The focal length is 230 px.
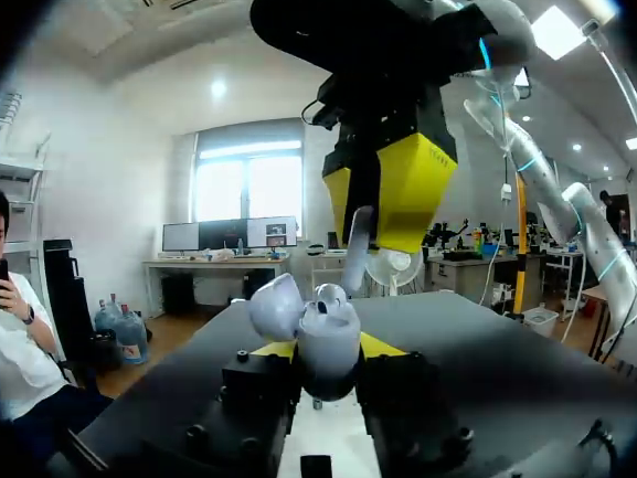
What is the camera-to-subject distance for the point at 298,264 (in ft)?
8.91

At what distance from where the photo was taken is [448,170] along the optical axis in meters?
0.07

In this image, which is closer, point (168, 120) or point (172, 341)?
point (172, 341)

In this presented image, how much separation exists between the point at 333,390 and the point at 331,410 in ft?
0.53

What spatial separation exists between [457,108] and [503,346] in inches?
136.11

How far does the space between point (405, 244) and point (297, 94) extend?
9.293ft

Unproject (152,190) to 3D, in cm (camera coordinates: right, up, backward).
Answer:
(-215.9, 64.5, -242.1)

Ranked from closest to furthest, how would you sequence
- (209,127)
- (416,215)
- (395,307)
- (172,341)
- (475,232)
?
(416,215) < (395,307) < (475,232) < (172,341) < (209,127)

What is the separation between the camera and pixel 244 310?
584mm

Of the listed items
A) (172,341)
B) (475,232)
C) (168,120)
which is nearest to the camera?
(475,232)

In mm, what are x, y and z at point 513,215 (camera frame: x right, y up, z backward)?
(2856, 369, -2508)

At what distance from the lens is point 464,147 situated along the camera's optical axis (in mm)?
2676

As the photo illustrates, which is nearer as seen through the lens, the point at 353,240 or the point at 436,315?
the point at 353,240

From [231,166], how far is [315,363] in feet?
11.03

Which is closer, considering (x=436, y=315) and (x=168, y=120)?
(x=436, y=315)

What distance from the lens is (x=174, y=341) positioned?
1.74 m

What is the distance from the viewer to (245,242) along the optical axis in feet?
8.47

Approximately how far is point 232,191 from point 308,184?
106.9 centimetres

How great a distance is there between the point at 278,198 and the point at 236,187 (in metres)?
0.63

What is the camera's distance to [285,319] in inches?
3.65

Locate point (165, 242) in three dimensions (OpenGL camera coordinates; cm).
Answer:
(-198.9, -2.8, -253.9)

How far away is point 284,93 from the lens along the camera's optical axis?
7.521 feet

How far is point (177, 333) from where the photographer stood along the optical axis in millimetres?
1918
